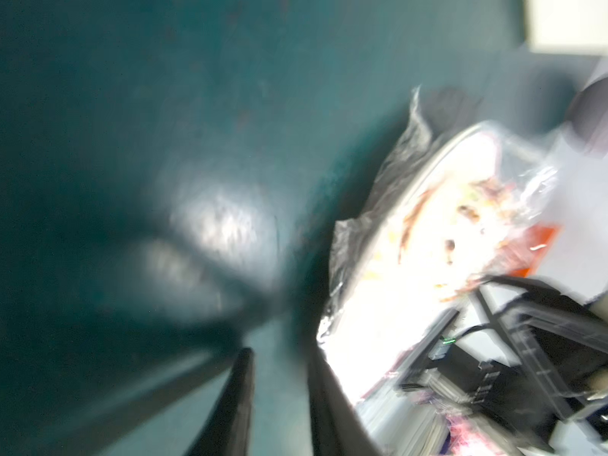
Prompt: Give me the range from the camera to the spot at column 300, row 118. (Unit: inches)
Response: About 2.7 in from the camera.

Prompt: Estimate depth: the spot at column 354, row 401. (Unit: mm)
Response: Roughly 138 mm.

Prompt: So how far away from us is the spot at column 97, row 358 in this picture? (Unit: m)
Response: Roughly 0.057 m.

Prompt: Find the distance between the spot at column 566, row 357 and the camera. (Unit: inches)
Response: Roughly 8.7 in.

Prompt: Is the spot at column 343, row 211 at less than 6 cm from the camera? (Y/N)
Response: N.

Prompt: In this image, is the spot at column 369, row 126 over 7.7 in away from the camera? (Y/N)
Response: N.

